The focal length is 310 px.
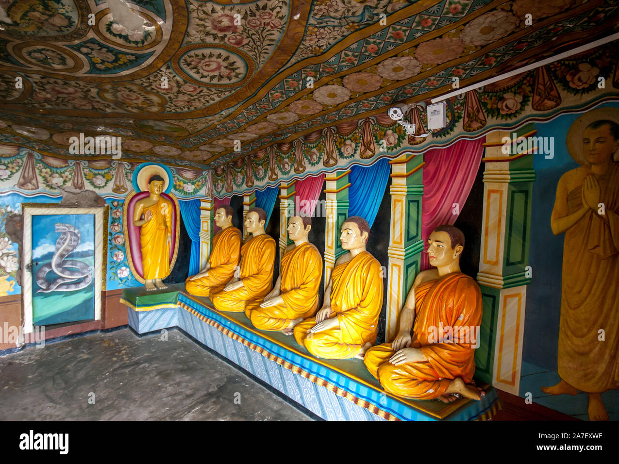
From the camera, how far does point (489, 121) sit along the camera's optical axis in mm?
2452

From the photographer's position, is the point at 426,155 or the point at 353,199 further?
the point at 353,199

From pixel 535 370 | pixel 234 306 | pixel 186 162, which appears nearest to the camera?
pixel 535 370

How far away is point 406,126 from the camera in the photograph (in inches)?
114

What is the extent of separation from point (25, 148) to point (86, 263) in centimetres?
192

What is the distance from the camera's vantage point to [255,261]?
15.2ft

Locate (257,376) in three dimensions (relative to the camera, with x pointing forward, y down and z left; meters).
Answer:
(3.75, 1.76, 0.64)

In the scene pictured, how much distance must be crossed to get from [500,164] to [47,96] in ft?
13.5

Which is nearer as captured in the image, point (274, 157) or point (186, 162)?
point (274, 157)

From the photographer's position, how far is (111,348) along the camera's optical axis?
15.1 ft

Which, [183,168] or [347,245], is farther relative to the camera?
[183,168]

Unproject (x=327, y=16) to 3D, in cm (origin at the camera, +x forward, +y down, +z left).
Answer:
(176, -123, -10)

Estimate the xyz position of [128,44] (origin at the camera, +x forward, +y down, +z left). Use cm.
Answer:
(208, -126, 122)

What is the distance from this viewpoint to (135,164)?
18.1 ft

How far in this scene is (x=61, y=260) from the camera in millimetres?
4925

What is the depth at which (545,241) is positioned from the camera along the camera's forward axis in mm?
2203

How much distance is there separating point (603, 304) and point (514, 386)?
88 centimetres

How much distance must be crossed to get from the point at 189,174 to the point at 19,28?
413 cm

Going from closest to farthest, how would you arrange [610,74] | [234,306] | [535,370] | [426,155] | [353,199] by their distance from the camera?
[610,74] < [535,370] < [426,155] < [353,199] < [234,306]

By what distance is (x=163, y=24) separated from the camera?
1.88 meters

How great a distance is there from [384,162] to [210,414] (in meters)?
3.13

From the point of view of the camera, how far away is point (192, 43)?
208 centimetres

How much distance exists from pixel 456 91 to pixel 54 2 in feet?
9.07
